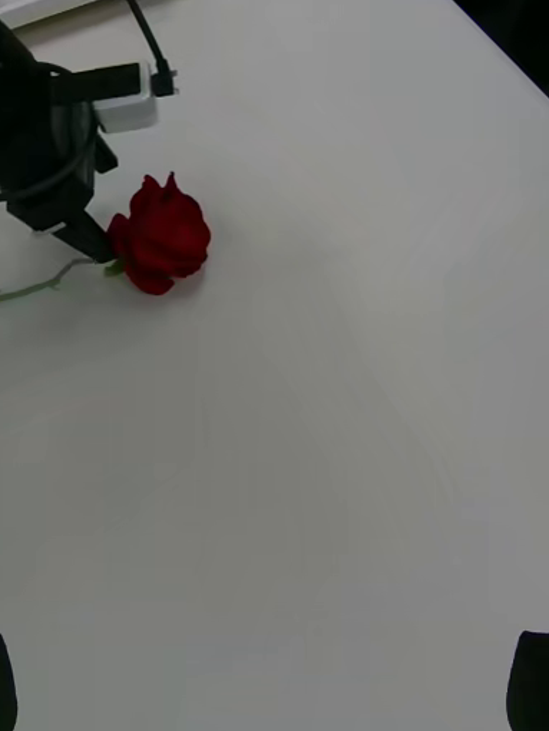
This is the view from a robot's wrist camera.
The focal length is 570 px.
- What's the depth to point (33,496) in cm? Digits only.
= 41.8
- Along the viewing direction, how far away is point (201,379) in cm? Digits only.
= 45.0
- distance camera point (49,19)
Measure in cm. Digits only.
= 68.7
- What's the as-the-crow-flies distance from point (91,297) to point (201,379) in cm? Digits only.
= 13.4
